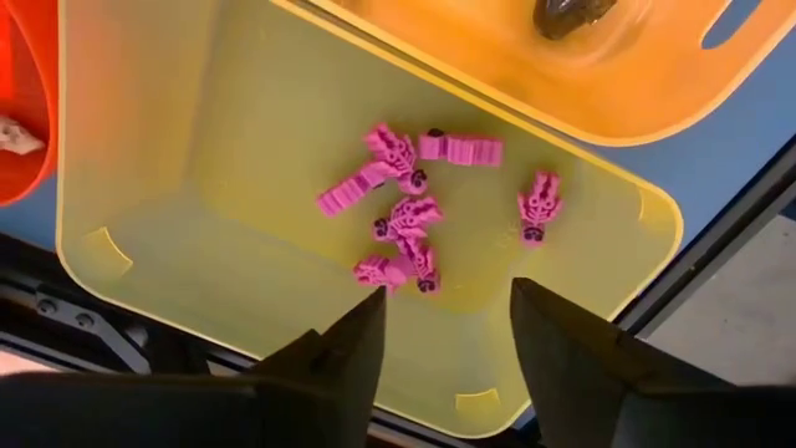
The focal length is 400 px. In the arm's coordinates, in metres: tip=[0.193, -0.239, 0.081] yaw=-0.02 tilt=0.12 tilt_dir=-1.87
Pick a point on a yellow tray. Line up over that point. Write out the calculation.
Yellow tray: pixel (225, 103)
Spot straight below the gripper: (431, 190)
Gap right in the picture ≈ -0.092 m
Gap up in the picture ≈ 0.036 m
Picture right, in the arm's axes = (cos(yaw), sin(yaw)) = (cos(-0.02), sin(-0.02)) = (1.000, -0.020)
Picture up, in the arm's axes = (-sin(yaw), cos(yaw)) = (0.020, 1.000)
Move = gap right · picture right + gap up · picture up = -0.092 · (1.000, -0.020) + 0.036 · (0.020, 1.000) = (-0.091, 0.038) m
Target = tip + move = (0.193, -0.239) + (-0.091, 0.038) = (0.102, -0.201) m
Length of the move = √((-0.091)² + 0.038²) = 0.099 m
Lined up already (within 0.02 m)? 0.099 ≥ 0.02, so no
